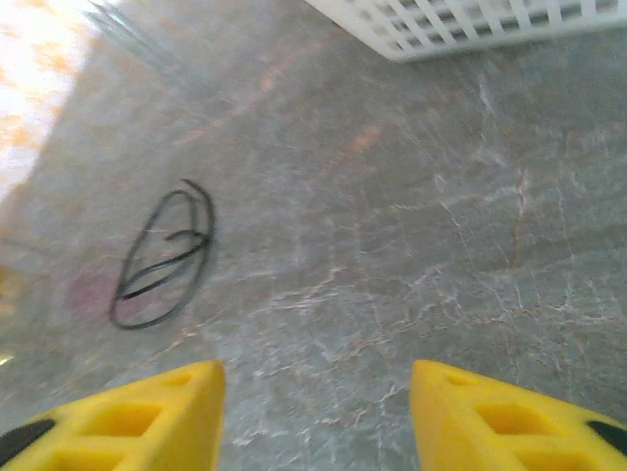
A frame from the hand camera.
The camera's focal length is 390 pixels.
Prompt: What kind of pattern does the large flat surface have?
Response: Marble-like veins

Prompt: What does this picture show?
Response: Two yellow gripper fingers reach over a grey, veined surface holding a loosely coiled black cord, with part of a white slotted basket at the top.

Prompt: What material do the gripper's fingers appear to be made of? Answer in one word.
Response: Plastic

Prompt: How much distance separates the camera from the grey table near (412,226)? Measure in millimetres.
Response: 170 mm.

